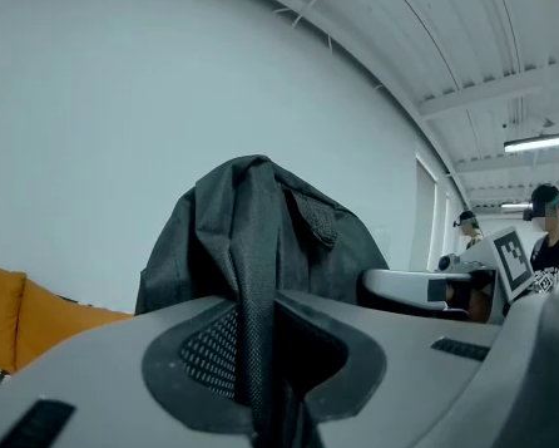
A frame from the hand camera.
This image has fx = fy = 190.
what is distance of point <407, 124> to the camera
Reply in plain English.
Answer: About 188.9 centimeters from the camera.
what is distance of point <203, 50> to the camera
Reply in plain English.
Answer: About 68.3 centimeters from the camera.
what is distance of point <117, 274> to the camera
Reply in plain English.
Answer: About 59.8 centimeters from the camera.
what is distance of point <407, 119> to the camera
Reply in plain English.
Answer: About 188.7 centimeters from the camera.
what is distance of point <219, 40> to the camera
Reply in plain English.
Answer: About 71.9 centimeters from the camera.
what is distance of point <391, 175> to the camera
Reply in plain English.
Answer: About 163.5 centimeters from the camera.
I'm wondering how far point <391, 175> is from point <168, 30>. Reply in plain English.
Answer: About 199.6 centimeters apart.
